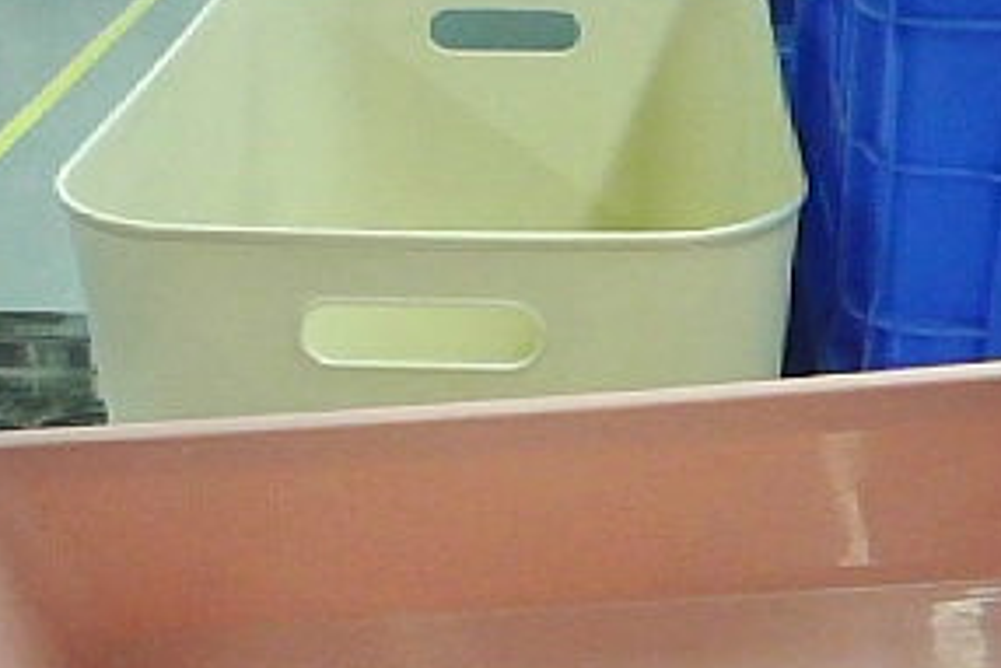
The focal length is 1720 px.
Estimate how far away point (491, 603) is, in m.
0.475
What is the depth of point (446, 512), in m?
0.432
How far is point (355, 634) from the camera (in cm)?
47.5
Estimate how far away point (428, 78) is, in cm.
88.5
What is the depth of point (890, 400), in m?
0.402
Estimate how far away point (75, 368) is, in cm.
95.5
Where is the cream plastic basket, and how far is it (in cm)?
(285, 183), 88.1 cm
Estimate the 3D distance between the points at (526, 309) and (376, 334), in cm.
40.3
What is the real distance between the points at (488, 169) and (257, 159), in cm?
12.1
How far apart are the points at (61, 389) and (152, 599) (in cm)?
52.5
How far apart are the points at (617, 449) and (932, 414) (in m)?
0.075
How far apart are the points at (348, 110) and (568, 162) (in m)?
0.117
